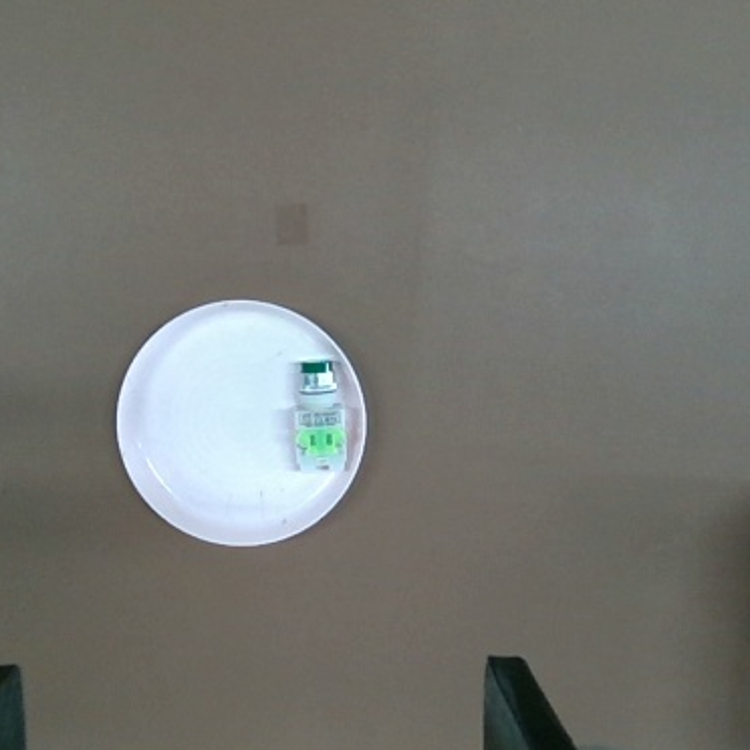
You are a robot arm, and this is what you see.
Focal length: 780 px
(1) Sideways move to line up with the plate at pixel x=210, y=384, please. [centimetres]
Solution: 6.5 centimeters left.
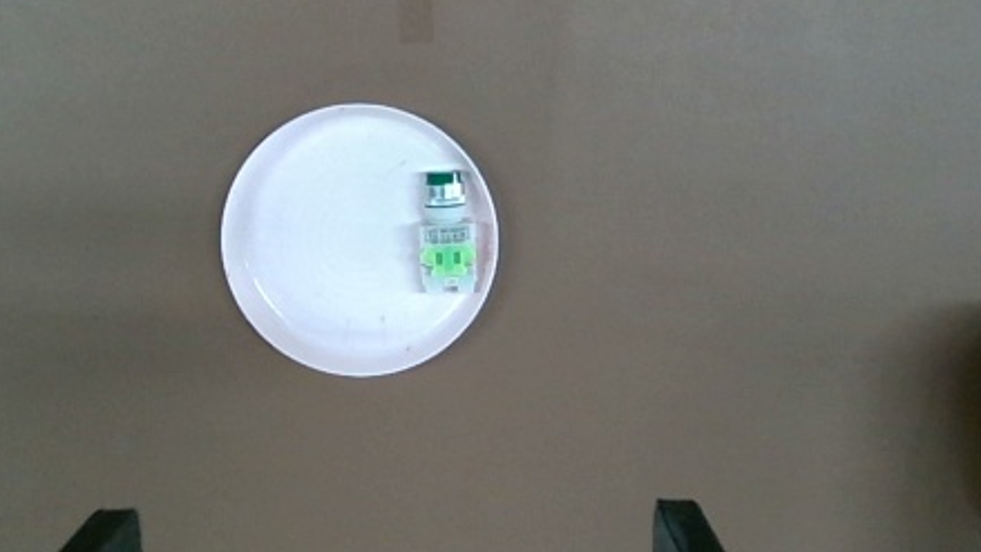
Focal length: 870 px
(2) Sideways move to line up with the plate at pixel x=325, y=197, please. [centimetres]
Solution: 8.2 centimeters left.
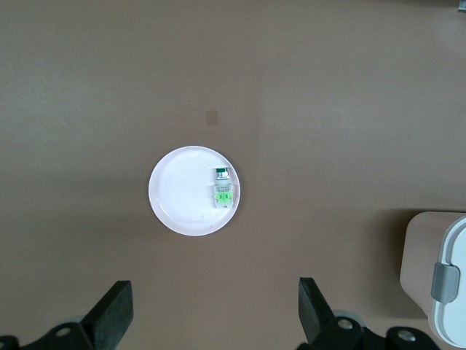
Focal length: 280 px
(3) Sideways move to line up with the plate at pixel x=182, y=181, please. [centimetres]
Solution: 10.0 centimeters left.
